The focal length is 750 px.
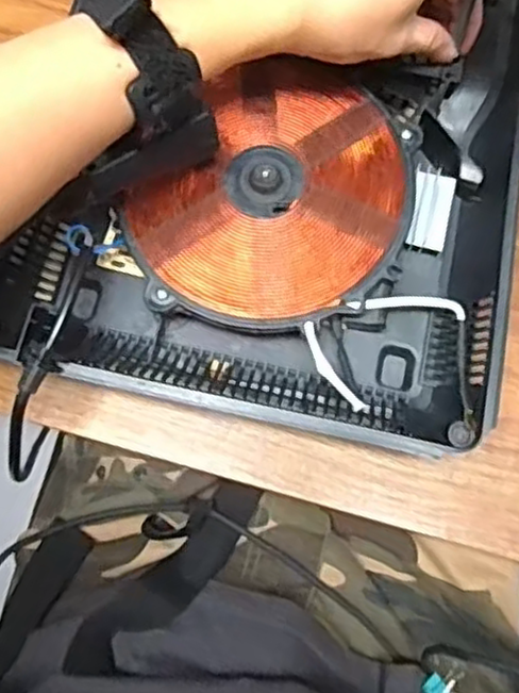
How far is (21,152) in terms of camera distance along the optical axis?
28.2cm

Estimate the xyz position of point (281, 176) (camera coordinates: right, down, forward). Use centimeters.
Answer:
(1.2, -9.3, 39.9)

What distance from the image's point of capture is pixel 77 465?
60.8 centimetres

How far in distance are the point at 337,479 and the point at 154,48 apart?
247mm

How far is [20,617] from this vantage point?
537 millimetres

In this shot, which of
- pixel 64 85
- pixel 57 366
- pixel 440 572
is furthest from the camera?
pixel 440 572

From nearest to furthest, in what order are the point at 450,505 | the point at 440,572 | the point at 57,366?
the point at 57,366 < the point at 450,505 < the point at 440,572

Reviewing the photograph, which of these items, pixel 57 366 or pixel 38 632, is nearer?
pixel 57 366

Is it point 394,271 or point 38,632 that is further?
point 38,632

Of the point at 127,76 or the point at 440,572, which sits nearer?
the point at 127,76

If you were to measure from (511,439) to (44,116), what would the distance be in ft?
0.976

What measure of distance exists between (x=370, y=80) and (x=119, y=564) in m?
0.365

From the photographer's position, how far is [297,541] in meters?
0.542

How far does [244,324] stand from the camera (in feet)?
1.282

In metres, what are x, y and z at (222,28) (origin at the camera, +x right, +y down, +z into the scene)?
(-0.016, -0.138, 0.312)

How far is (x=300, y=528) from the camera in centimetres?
54.4

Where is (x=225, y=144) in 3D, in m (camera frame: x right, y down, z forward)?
(-0.018, -0.112, 0.404)

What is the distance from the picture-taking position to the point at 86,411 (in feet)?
1.415

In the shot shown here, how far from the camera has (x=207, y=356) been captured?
1.373 ft

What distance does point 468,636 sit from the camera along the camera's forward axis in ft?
1.749

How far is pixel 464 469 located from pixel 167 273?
0.194m

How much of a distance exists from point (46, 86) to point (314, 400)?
0.212m

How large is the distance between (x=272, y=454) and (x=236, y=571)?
14.5 cm
